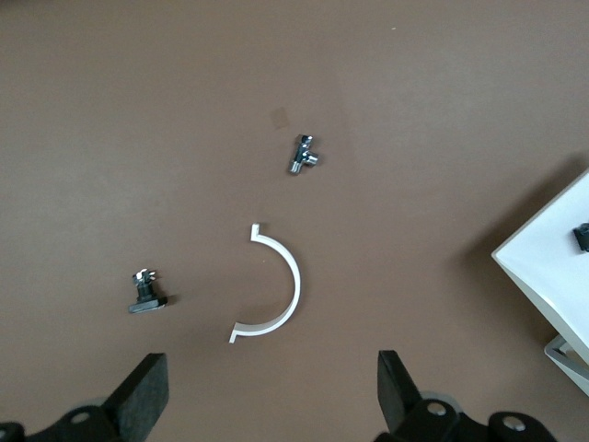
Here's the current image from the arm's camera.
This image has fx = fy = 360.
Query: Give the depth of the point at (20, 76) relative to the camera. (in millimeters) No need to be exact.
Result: 536
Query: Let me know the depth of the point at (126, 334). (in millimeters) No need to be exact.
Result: 577
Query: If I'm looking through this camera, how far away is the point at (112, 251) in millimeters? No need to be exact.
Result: 563
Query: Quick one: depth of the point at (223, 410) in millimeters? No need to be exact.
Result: 589
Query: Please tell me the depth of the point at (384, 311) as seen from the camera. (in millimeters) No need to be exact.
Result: 568
